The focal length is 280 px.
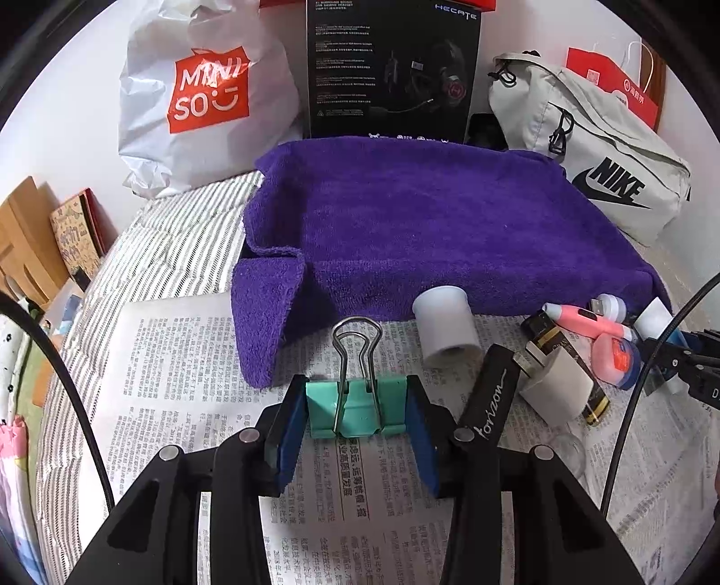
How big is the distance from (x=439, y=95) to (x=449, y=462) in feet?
1.238

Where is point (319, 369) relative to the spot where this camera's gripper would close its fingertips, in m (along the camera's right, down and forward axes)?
(-0.017, -0.007, 0.002)

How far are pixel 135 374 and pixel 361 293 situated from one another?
0.140 m

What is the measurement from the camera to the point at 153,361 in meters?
0.128

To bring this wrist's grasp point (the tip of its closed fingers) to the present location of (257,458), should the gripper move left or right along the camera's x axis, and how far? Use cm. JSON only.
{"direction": "left", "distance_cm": 2.8}

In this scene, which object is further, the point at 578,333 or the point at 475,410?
the point at 578,333

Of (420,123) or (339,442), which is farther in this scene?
(420,123)

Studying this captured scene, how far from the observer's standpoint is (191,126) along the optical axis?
191 millimetres

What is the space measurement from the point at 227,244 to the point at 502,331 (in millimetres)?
204

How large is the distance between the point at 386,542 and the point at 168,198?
379 mm

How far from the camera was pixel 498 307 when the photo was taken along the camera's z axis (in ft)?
0.479

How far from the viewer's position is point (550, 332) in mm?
133

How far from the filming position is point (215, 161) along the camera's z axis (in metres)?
0.242

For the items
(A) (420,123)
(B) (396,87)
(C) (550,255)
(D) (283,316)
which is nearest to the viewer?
(D) (283,316)

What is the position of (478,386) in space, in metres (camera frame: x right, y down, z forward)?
(0.058, 0.035, 0.118)

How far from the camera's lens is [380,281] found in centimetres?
12.7

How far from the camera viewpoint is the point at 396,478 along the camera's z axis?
101 mm

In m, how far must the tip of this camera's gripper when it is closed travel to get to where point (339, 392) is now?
0.027

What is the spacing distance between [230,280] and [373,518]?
0.163 metres

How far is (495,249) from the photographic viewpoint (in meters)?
0.186

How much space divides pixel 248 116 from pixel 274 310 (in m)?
0.232

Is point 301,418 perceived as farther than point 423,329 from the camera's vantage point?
No

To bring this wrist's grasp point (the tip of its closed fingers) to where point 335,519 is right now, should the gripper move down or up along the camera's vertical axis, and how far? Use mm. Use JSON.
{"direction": "down", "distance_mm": 49}

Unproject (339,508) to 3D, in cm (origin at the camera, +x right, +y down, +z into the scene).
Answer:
(-0.6, 8.0, 9.2)

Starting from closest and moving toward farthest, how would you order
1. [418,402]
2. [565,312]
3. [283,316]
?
[418,402]
[283,316]
[565,312]

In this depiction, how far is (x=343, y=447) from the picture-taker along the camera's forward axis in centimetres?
11.0

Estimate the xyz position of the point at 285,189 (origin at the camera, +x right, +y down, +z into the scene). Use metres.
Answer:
(-0.055, -0.097, 0.198)
